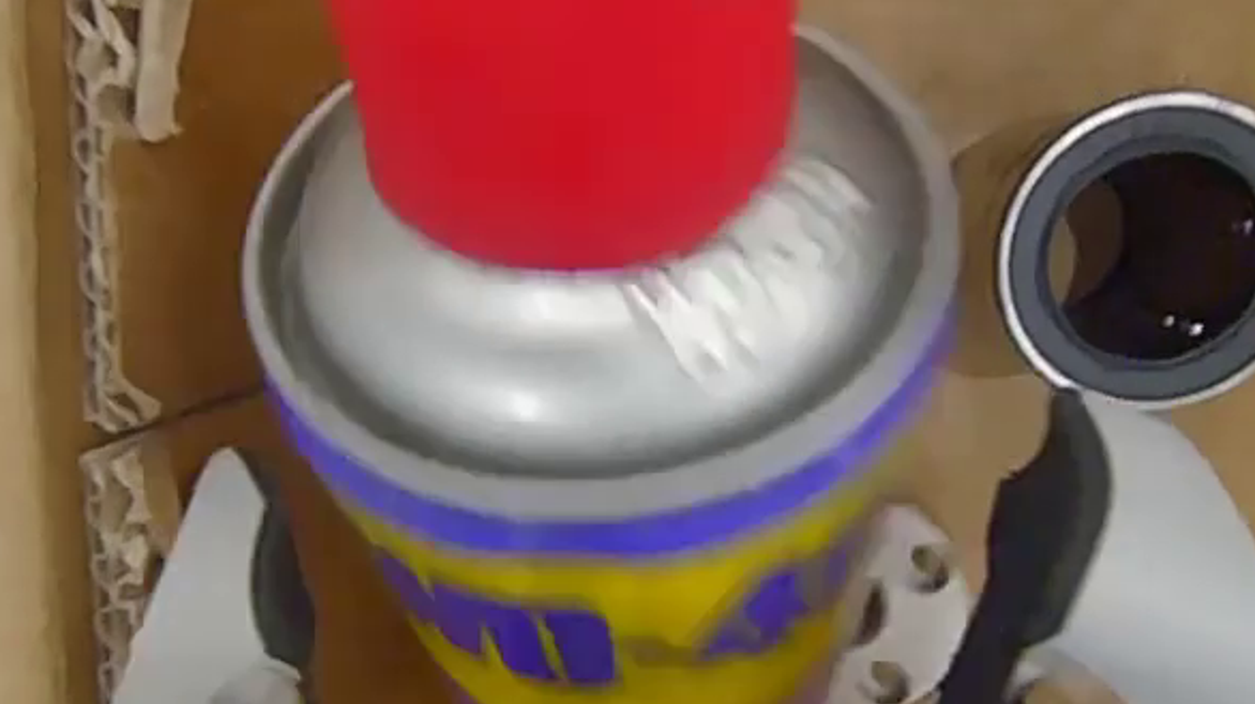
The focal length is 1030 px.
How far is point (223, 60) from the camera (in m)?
0.11
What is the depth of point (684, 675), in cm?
9.6
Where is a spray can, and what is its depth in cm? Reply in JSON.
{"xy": [596, 289], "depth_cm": 7.3}
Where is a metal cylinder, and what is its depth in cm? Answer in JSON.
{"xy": [615, 486], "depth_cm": 7.5}
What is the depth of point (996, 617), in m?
0.10
